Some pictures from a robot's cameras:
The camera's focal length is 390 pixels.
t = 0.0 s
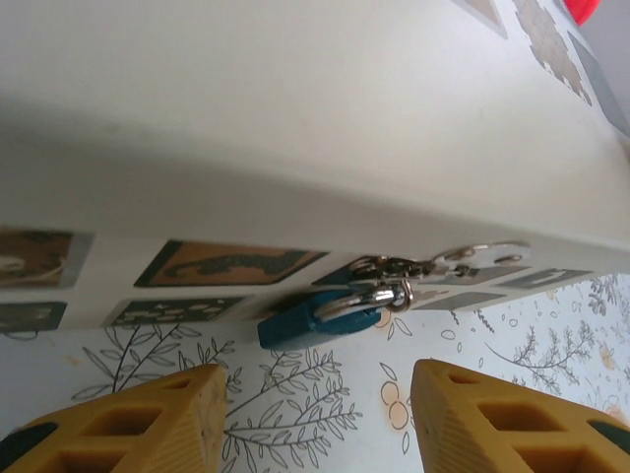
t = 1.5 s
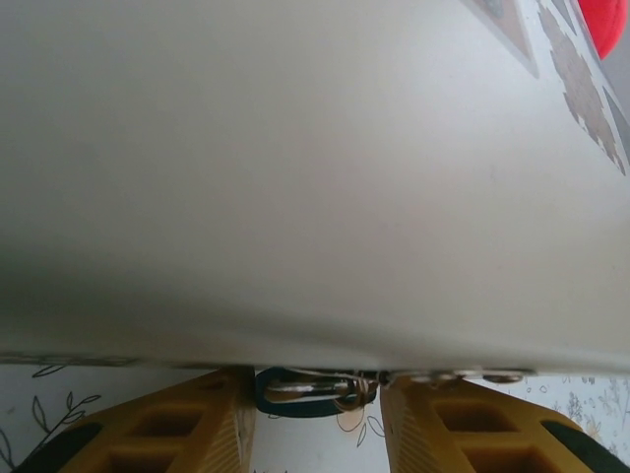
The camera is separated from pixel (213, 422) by 2.6 inches.
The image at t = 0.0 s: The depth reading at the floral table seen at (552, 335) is 8.9 inches.
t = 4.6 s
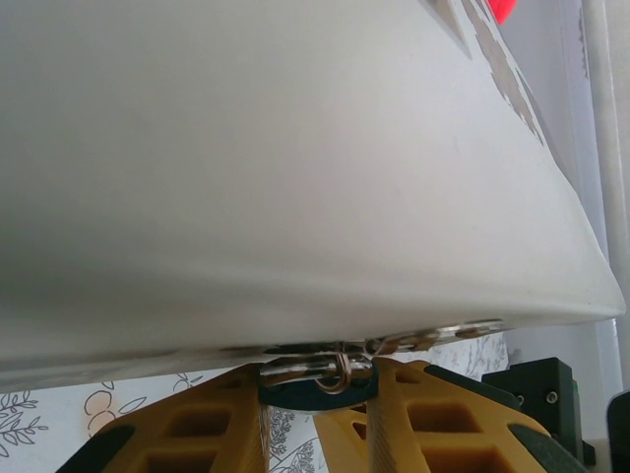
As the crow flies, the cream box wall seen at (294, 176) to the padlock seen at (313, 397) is 2.1 inches.
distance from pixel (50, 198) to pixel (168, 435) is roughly 1.8 inches
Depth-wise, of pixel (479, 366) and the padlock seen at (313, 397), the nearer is the padlock seen at (313, 397).
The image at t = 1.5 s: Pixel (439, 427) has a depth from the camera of 2.4 inches.
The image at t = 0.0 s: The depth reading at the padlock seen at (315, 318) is 3.7 inches.
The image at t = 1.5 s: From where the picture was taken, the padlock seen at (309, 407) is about 3.5 inches away.
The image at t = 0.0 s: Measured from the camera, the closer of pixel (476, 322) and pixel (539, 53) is pixel (539, 53).
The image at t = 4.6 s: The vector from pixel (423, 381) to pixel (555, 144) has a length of 24.0 inches.
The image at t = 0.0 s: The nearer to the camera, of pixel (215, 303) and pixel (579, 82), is pixel (215, 303).
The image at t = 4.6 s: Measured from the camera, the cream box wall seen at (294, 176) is 1.9 inches away.
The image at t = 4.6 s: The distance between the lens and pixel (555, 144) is 22.1 inches.
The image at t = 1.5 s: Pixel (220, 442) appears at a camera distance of 2.5 inches.
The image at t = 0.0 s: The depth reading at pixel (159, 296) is 3.1 inches.
